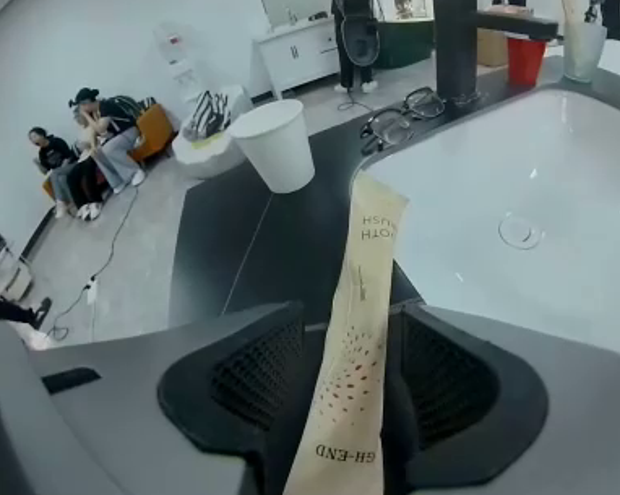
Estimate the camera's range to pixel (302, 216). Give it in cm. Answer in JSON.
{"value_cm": 24.7}
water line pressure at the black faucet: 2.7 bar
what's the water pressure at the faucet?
It's 2.7 bar.
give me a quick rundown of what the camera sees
The gripper is over a dark countertop with a white sink on the right, holding a long beige paper packet with printing on it. A white cup or bin, a pair of glasses, a black faucet and a red cup are around the sink. In the background people sit on an orange seat to the left, and someone in dark trousers stands near a white cabinet.
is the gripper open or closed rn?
It's closed on a beige paper packet.
